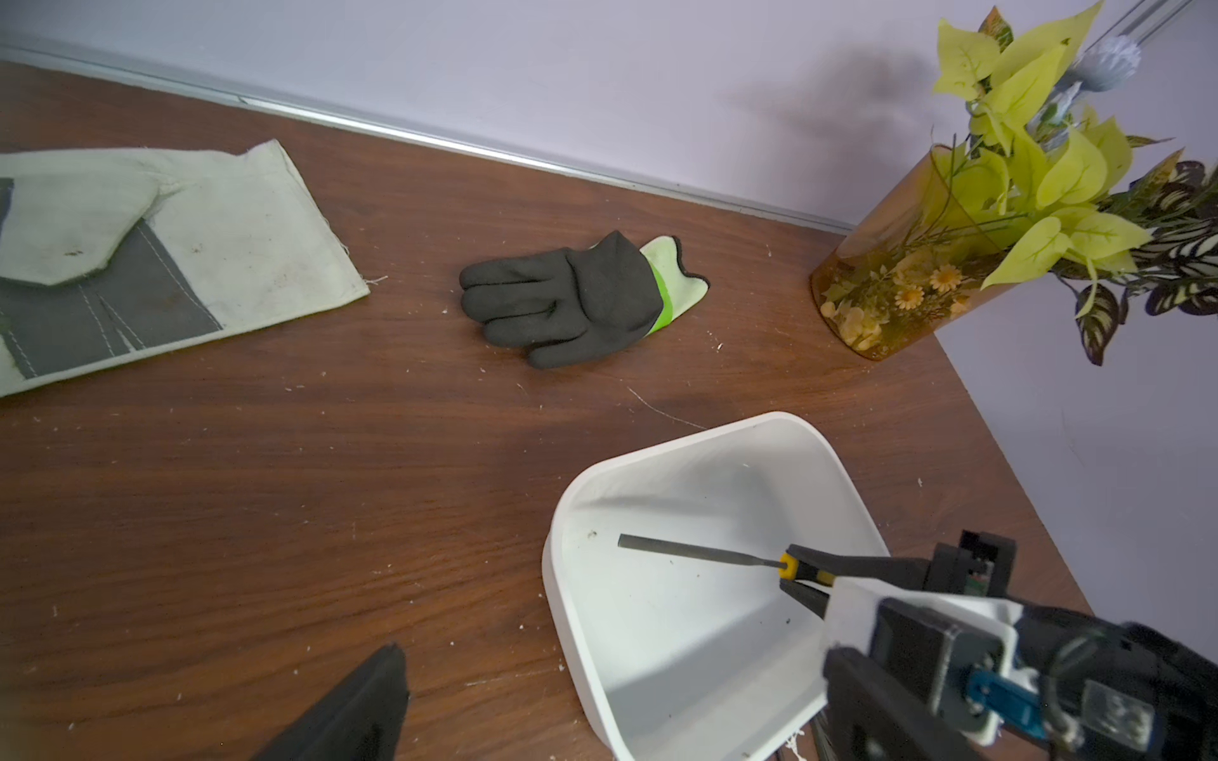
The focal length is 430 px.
The photo places the black glove at pixel column 564, row 302 at a depth of thirty-five centimetres.
A gripper closing on the black glove at pixel column 564, row 302 needs an opening of about ten centimetres.
